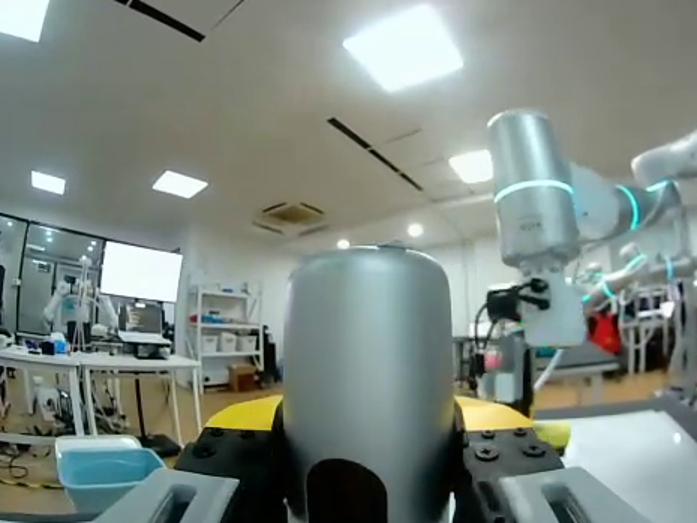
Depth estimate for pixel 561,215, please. I'd say 27.4cm.
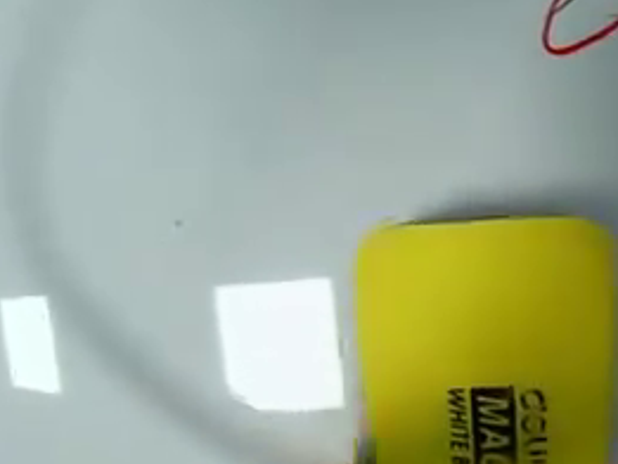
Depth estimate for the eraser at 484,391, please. I'd say 7.7cm.
